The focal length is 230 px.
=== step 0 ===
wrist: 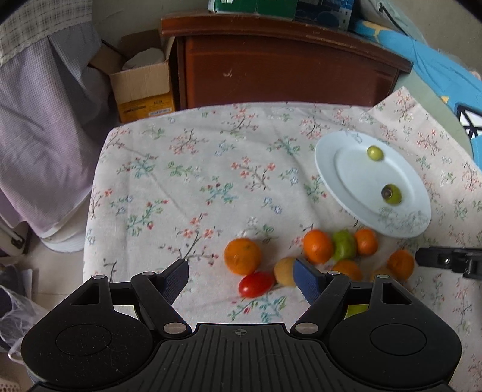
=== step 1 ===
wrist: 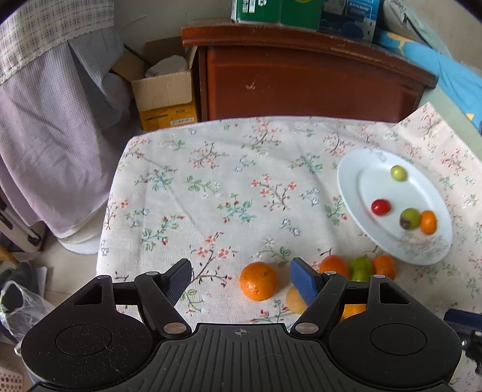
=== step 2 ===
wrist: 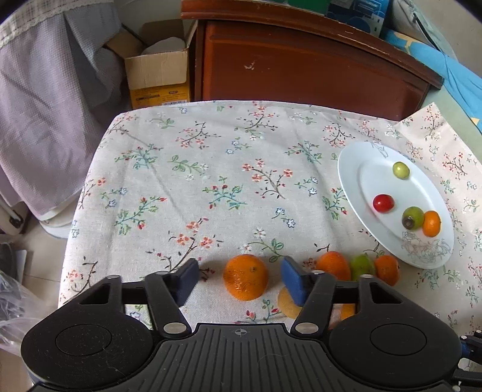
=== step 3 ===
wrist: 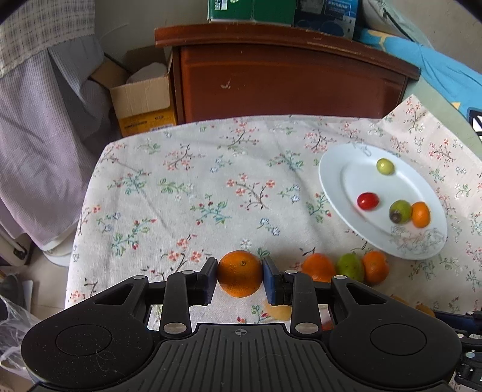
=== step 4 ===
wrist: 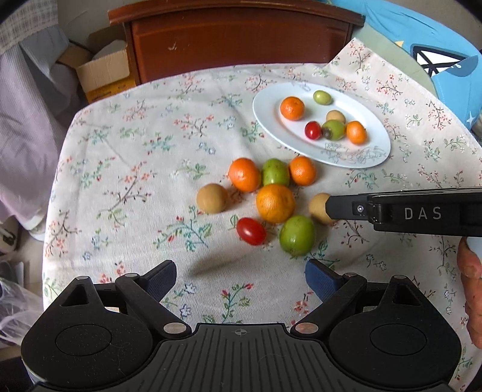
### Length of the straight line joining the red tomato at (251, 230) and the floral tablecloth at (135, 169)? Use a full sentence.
The 3D distance between the red tomato at (251, 230) and the floral tablecloth at (135, 169) comes to 0.149 m.

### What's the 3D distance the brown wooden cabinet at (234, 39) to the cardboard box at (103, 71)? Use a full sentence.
The brown wooden cabinet at (234, 39) and the cardboard box at (103, 71) sit about 0.294 m from each other.

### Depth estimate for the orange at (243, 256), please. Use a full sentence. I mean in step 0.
The camera sees the orange at (243, 256) at a depth of 0.180 m.

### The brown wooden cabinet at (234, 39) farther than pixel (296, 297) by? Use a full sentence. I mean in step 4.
The extra depth of the brown wooden cabinet at (234, 39) over pixel (296, 297) is 0.155 m.

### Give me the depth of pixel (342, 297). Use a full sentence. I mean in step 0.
Relative to the camera, pixel (342, 297) sits at a depth of 0.075 m.

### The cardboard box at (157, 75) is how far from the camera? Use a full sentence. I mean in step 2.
The photo places the cardboard box at (157, 75) at a depth of 0.353 m.

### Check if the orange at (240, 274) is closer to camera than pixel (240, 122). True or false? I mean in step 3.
true

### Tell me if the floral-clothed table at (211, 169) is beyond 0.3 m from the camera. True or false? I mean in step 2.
false

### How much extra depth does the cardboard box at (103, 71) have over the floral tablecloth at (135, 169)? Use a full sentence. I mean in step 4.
Along the viewing axis, the cardboard box at (103, 71) lies beyond the floral tablecloth at (135, 169) by 0.126 m.

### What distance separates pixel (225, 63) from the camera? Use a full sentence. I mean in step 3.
Measured from the camera, pixel (225, 63) is 0.265 m away.

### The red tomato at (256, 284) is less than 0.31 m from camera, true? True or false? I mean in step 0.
true

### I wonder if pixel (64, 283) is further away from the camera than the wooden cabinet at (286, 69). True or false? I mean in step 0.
true

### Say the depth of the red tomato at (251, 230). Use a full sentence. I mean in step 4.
The red tomato at (251, 230) sits 0.176 m from the camera.

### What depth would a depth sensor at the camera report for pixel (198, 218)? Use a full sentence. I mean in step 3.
From where the picture was taken, pixel (198, 218) is about 0.221 m away.

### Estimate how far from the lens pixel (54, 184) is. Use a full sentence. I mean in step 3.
The distance between the camera and pixel (54, 184) comes out to 0.342 m.

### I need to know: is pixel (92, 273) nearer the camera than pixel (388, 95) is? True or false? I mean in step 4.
true

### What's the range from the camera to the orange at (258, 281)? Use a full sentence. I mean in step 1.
As far as I can tell, the orange at (258, 281) is 0.171 m from the camera.

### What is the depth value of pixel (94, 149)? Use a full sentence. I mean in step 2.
Pixel (94, 149) is at a depth of 0.368 m.

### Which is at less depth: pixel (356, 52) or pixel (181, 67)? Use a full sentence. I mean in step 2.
Between pixel (356, 52) and pixel (181, 67), the one closer to the camera is pixel (356, 52).

